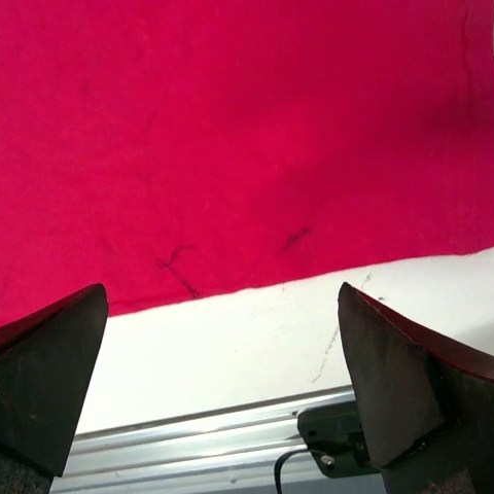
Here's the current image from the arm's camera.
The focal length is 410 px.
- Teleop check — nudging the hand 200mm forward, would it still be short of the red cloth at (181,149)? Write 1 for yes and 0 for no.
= 0
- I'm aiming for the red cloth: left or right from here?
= left
